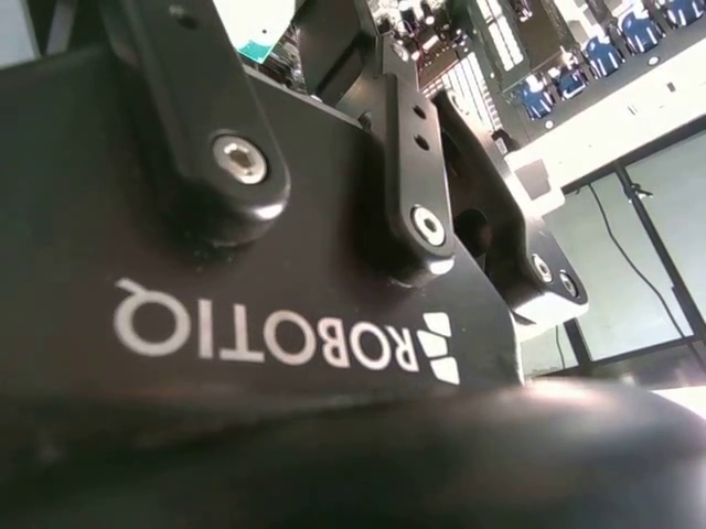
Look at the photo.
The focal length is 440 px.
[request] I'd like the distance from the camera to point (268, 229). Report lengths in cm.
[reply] That's 7.2 cm.
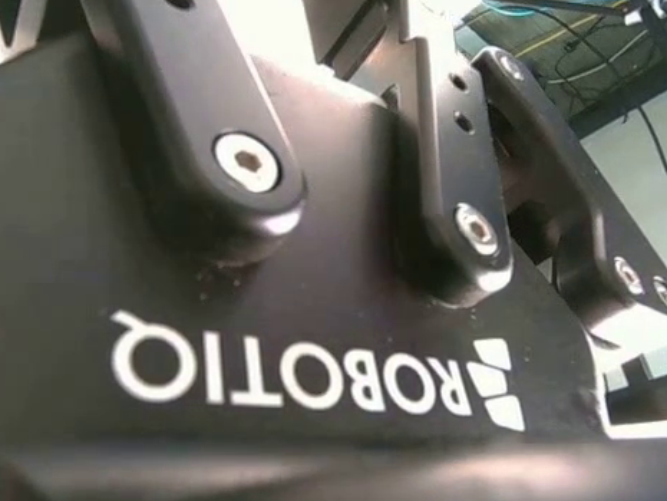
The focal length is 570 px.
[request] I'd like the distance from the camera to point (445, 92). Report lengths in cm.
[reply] That's 12.6 cm.
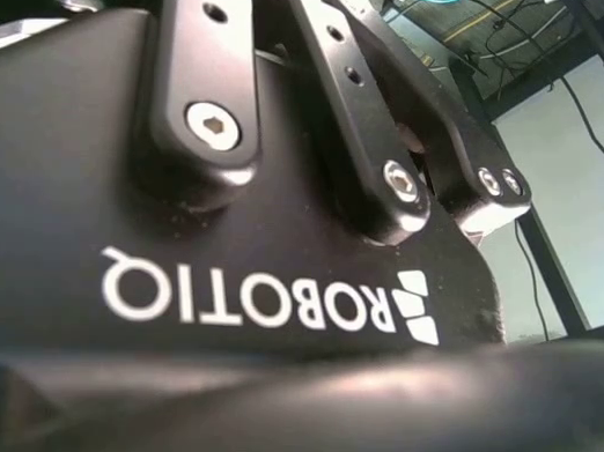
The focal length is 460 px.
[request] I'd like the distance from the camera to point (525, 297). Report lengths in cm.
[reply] That's 117.3 cm.
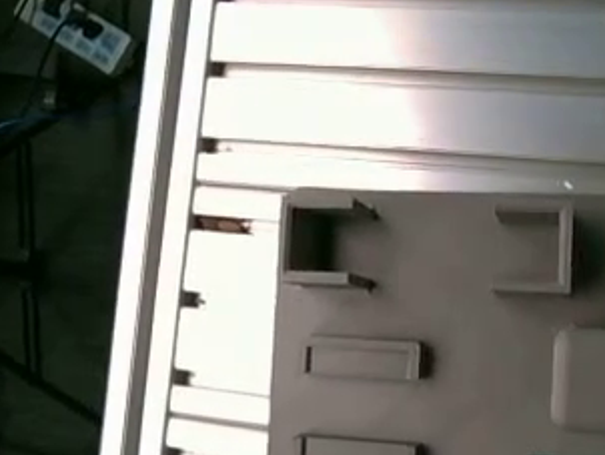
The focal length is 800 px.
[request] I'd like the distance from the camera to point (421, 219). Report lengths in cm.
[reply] That's 35.7 cm.
